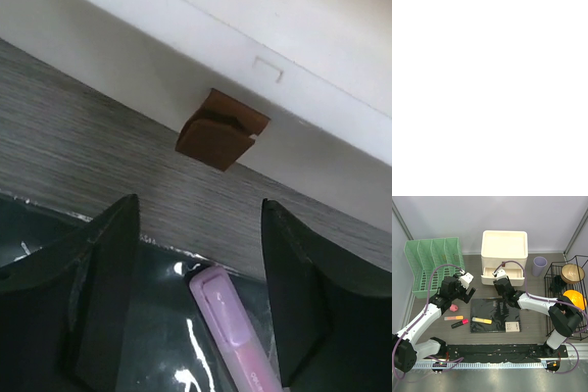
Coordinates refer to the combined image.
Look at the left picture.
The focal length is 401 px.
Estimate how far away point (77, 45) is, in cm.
13.3
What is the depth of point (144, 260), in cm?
23.7
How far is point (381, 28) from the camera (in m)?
0.200
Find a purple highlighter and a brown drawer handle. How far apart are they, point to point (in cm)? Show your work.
Purple highlighter: at (231, 326), depth ≈ 22.8 cm
Brown drawer handle: at (222, 127), depth ≈ 12.3 cm
Offset in the image plane ≈ 10.5 cm
Depth offset = 22.8 - 12.3 = 10.5 cm
Total distance = √(offset in the image plane² + depth offset²) = √(10.5² + 10.5²) = 14.8 cm
